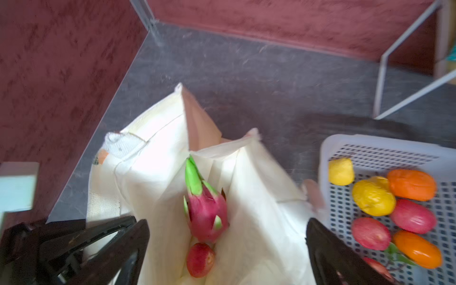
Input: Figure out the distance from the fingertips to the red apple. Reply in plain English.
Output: It's 288 mm.
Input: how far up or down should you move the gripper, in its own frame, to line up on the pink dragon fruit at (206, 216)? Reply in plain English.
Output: Shift 175 mm down.
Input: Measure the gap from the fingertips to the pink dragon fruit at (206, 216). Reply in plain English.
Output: About 232 mm straight-line.
